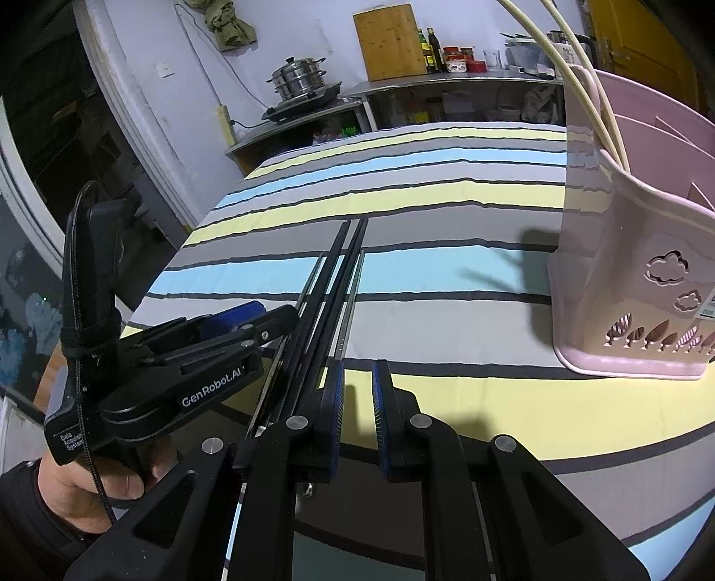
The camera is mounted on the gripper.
In this image, the depth of the spot at pixel x=190, y=276 is roughly 0.31 meters.
In this image, the depth of the spot at pixel x=264, y=440 is roughly 0.07 meters.
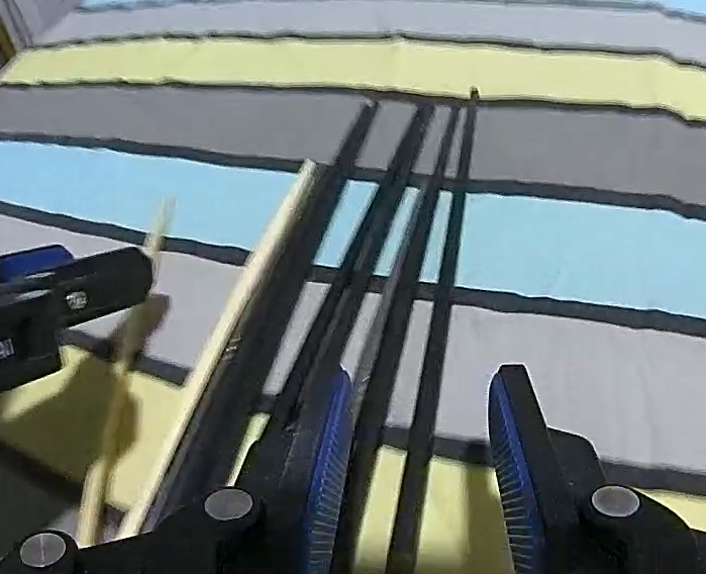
In this image, the depth of the spot at pixel x=100, y=230 is roughly 0.26 meters.
In this image, the depth of the spot at pixel x=131, y=67 is roughly 0.35 meters.
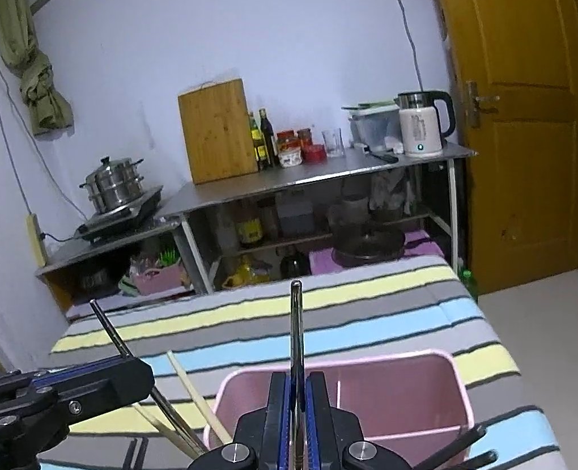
In this image, the depth of the spot at pixel x=349, y=238 is roughly 1.45 meters.
In this image, the depth of the spot at pixel x=138, y=257 is roughly 1.35 meters.
